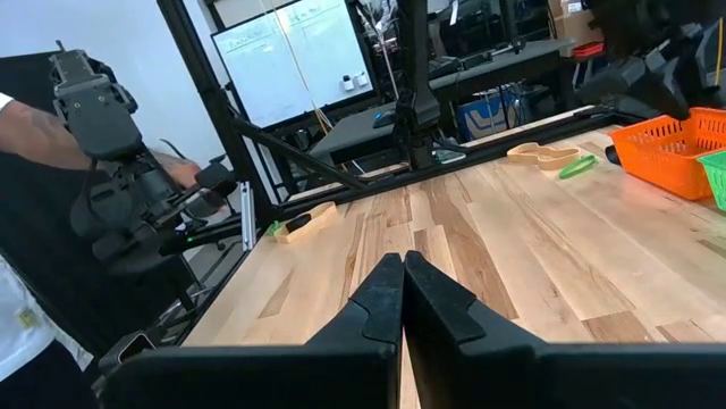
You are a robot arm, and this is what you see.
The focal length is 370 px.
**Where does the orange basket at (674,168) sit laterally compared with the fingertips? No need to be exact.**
32 cm right

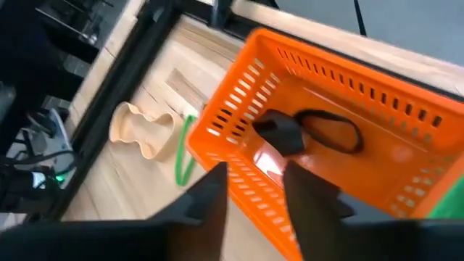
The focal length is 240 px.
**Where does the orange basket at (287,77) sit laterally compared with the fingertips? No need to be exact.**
4 cm right

